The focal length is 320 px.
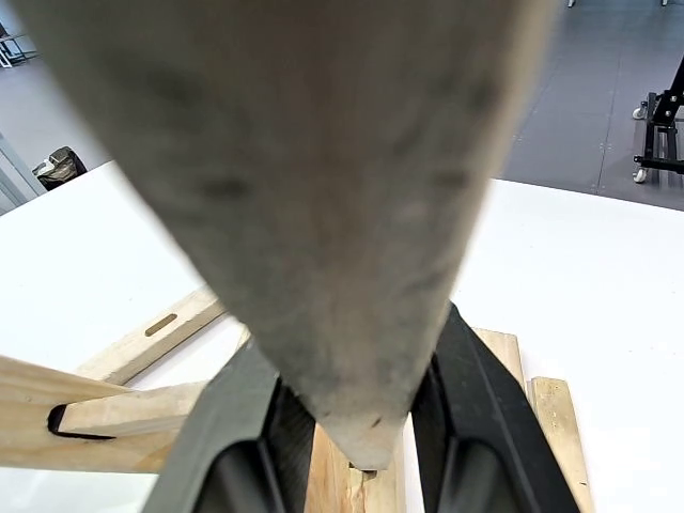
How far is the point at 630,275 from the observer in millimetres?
280

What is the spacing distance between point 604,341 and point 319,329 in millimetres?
276

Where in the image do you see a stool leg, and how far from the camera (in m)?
(310, 161), 0.039 m

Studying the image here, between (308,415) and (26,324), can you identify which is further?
(26,324)

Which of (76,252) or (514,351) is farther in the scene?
(76,252)

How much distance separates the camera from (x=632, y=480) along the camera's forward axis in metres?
0.185

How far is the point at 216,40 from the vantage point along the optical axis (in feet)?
0.110

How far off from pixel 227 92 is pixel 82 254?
545 mm

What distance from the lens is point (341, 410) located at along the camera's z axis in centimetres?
7.1

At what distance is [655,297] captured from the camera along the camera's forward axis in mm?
262

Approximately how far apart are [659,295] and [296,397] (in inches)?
12.75

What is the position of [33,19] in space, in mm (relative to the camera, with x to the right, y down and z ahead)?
(-36, -29, 35)

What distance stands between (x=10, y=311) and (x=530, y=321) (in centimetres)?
57.9

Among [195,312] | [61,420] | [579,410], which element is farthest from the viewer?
[195,312]

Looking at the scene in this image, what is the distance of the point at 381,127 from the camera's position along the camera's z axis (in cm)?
3.8

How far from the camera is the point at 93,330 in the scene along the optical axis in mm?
347

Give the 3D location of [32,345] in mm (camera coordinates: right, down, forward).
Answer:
(-346, 79, 347)

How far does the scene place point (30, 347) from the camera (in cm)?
34.5
